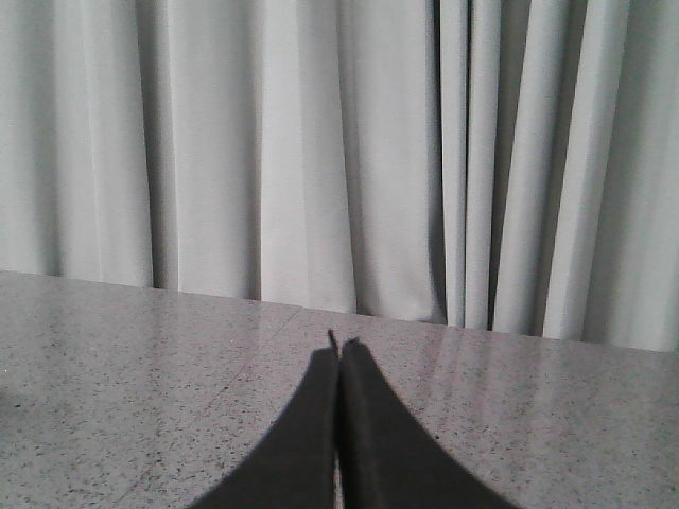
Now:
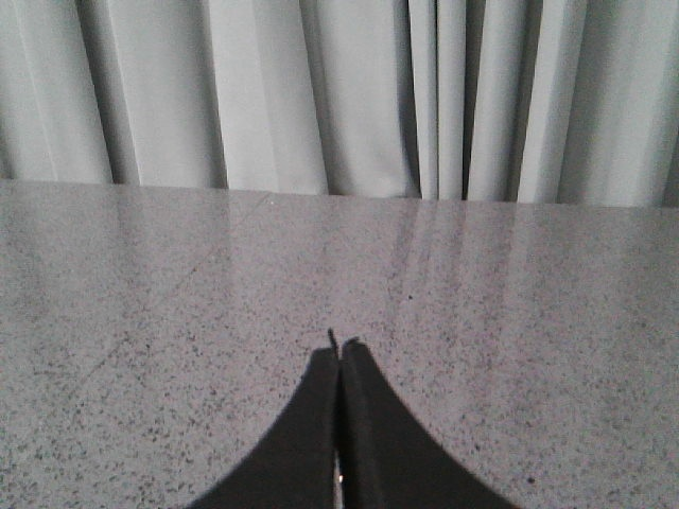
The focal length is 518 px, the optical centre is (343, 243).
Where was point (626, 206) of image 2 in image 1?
[652, 350]
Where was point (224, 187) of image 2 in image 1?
[258, 299]
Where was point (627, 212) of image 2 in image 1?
[654, 356]
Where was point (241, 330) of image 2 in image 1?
hidden
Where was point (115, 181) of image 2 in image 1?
[155, 287]
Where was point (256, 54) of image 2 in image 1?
[300, 182]
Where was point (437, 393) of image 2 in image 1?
out of view
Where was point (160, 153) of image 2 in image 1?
[201, 263]
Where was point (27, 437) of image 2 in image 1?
out of view
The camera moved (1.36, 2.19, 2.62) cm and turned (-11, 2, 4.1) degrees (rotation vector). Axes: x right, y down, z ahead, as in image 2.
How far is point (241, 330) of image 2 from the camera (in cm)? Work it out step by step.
Match in image 1: hidden, so can't triangulate
Depth ≈ 34.8 cm
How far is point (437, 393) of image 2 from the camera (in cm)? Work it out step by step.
Match in image 1: out of view, so can't triangulate
Depth ≈ 28.6 cm
